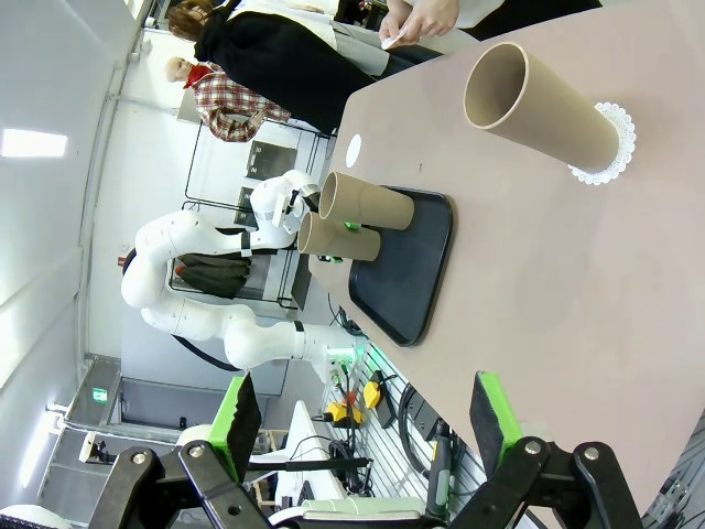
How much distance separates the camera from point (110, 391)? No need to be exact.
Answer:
Depth: 3.9 m.
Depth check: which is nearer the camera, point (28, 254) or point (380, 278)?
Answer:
point (380, 278)
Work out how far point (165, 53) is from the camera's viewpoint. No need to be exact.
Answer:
The depth is 3.6 m.
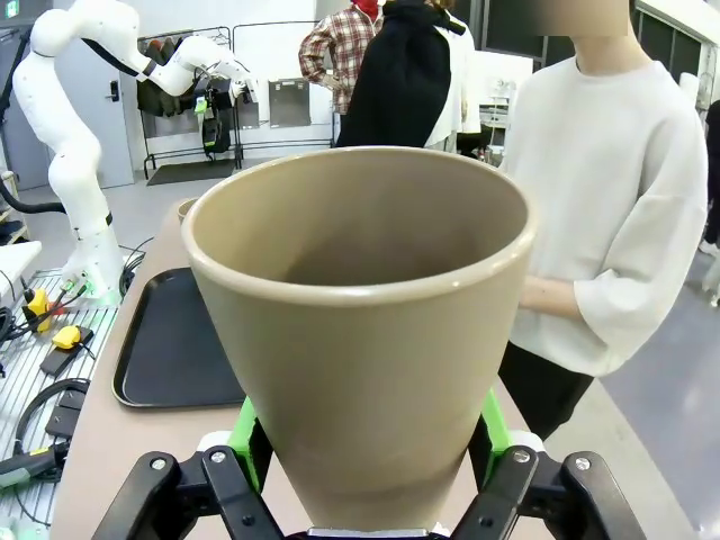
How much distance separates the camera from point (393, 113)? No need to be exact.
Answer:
Depth: 1.7 m.
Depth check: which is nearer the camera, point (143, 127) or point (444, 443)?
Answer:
point (444, 443)
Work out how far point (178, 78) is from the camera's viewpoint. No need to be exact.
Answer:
The depth is 0.9 m.
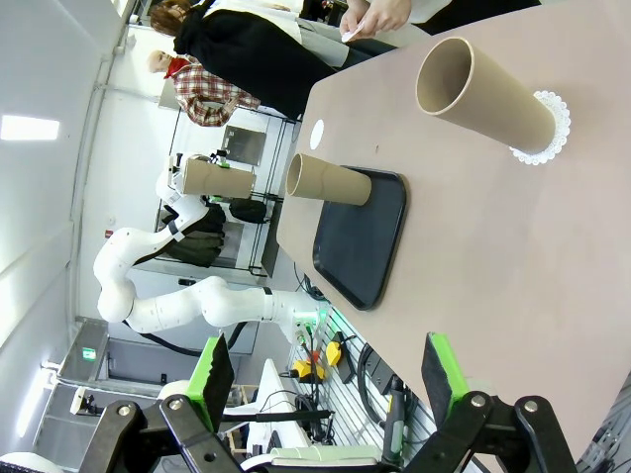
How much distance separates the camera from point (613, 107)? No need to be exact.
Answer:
Depth: 0.3 m.
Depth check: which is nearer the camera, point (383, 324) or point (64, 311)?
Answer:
point (383, 324)
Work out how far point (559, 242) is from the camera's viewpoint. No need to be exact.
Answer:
The depth is 0.3 m.
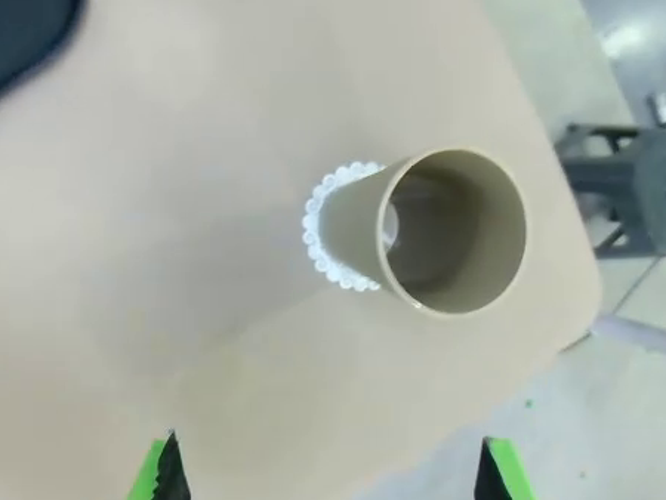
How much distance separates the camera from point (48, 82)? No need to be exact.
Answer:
Depth: 0.3 m.
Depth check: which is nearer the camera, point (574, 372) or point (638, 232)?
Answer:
point (638, 232)
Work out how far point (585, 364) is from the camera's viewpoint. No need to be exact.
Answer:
The depth is 1.6 m.
